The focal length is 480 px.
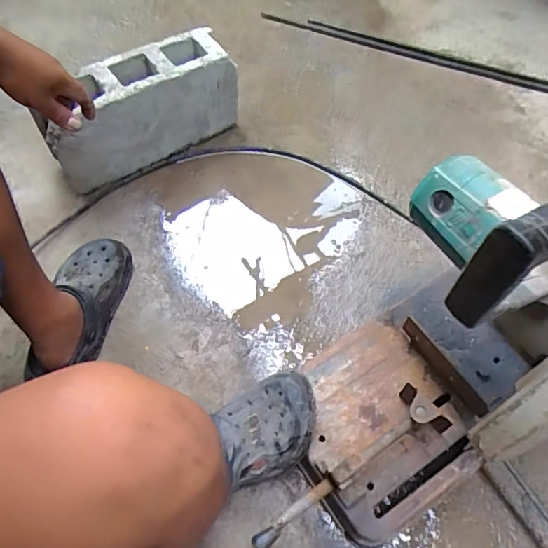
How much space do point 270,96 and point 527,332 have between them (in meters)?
0.909

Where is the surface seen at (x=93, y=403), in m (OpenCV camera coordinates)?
(-0.102, 0.073, 0.270)

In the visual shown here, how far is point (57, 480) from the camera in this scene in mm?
253

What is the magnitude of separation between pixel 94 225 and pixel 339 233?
19.27 inches

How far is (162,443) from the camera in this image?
0.920ft

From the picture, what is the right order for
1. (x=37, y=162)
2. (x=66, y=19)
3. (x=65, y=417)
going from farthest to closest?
(x=66, y=19) > (x=37, y=162) > (x=65, y=417)

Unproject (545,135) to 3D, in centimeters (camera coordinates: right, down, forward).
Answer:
(62.3, -31.8, 109.8)

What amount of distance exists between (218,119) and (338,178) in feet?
0.970

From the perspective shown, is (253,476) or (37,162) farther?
(37,162)

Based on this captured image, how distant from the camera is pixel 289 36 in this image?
131.9cm

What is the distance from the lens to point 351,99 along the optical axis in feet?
3.856

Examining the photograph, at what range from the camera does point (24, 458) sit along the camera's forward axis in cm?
25.5

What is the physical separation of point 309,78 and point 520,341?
955mm

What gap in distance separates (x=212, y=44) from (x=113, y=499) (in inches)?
36.49

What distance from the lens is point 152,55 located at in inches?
37.22

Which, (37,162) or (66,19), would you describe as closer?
(37,162)

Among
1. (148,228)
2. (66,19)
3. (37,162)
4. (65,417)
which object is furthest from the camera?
(66,19)

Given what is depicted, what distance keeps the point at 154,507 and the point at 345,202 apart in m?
0.802

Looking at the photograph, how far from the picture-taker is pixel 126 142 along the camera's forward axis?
0.963m

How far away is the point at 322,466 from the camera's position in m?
0.662

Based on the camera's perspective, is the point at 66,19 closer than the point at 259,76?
No

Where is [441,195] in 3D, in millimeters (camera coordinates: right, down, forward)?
(186, -87, 531)

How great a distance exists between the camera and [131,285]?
2.904 ft
